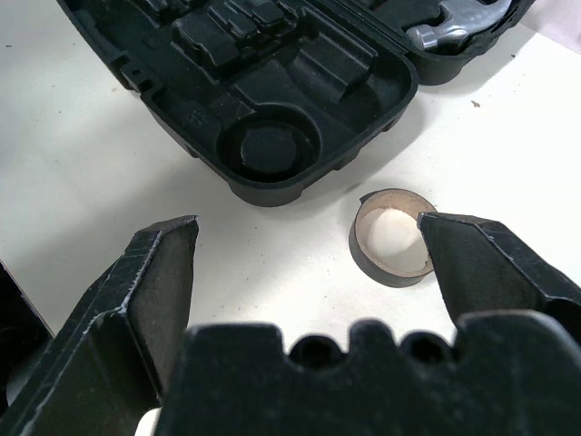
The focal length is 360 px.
The depth of the spot at pixel (17, 269) is 0.19 m.
The estimated distance from the spot at pixel (27, 232) to the spot at pixel (99, 229) is 0.04 m.
In camera coordinates, the spot at pixel (546, 325) has a depth of 0.05 m.
The z-distance from the camera to the spot at pixel (150, 71) is 0.22 m.
